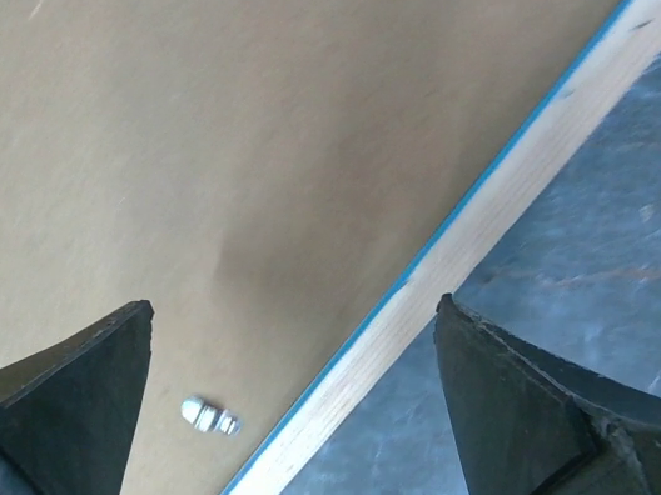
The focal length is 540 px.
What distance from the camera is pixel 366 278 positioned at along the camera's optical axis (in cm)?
18.3

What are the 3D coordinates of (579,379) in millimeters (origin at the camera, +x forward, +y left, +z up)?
(92, -41, -22)

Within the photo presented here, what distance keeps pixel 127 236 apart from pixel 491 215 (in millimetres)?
123

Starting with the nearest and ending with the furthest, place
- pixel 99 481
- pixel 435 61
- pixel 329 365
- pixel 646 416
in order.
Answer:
1. pixel 646 416
2. pixel 99 481
3. pixel 435 61
4. pixel 329 365

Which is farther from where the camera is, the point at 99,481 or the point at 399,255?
the point at 399,255

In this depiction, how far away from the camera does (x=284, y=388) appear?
0.645ft

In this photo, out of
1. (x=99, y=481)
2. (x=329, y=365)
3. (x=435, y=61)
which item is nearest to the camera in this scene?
(x=99, y=481)

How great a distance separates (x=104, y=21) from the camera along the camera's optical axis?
0.17 meters

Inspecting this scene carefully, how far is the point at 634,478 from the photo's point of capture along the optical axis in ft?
0.21

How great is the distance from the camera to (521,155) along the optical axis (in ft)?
0.56

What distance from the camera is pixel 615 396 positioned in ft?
0.28

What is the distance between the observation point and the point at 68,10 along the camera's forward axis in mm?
169

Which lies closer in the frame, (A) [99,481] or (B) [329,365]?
(A) [99,481]

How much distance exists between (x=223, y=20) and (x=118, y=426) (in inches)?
4.82

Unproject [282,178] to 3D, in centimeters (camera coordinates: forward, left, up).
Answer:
(17.8, 1.6, 2.3)

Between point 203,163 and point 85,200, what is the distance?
4.4 cm

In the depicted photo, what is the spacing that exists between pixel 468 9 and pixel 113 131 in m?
0.12

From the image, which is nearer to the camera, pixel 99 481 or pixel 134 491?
pixel 99 481

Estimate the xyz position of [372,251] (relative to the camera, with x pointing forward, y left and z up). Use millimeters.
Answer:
(181, -14, -1)

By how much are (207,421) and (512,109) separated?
0.15 m

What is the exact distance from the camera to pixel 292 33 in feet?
0.54

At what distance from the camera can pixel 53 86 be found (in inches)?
6.88

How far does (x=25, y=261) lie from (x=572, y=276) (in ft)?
0.62
